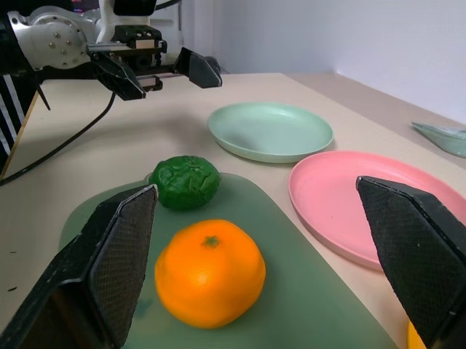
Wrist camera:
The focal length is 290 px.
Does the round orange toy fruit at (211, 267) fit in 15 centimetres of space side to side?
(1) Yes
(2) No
1
